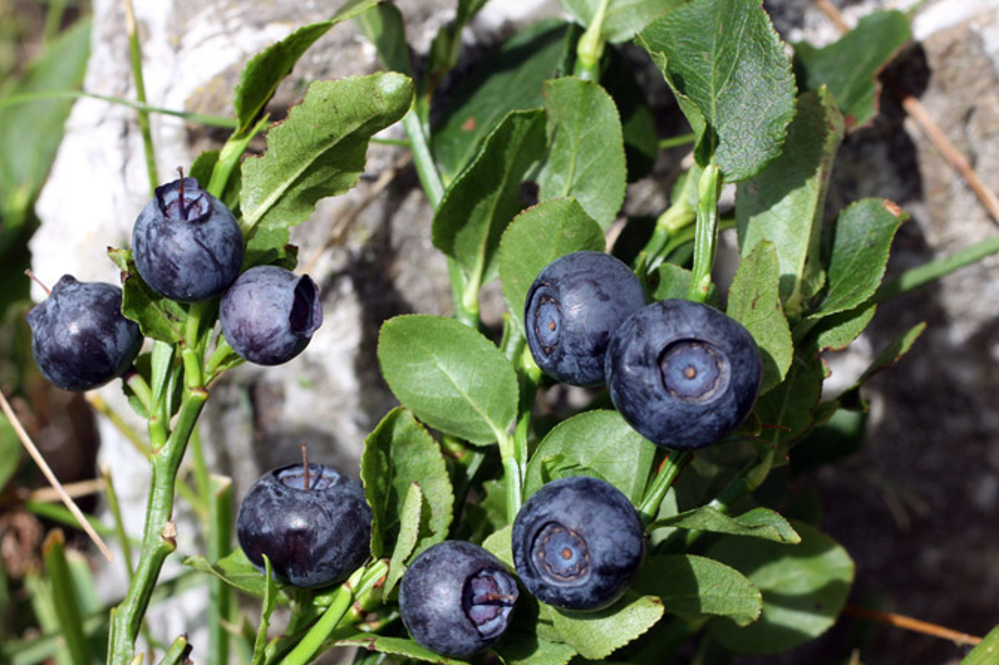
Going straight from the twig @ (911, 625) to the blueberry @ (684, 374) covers 0.054 m.
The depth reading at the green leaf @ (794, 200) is 0.097 m.
